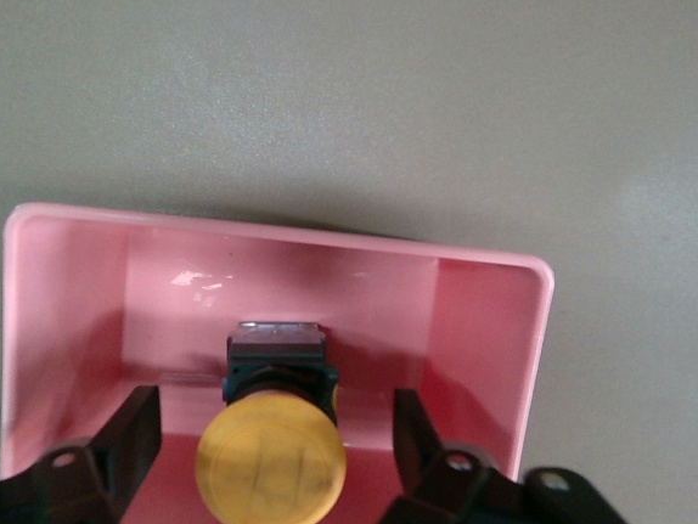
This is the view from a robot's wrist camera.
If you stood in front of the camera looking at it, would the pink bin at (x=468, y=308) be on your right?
no
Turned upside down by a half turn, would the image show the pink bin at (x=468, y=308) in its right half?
no
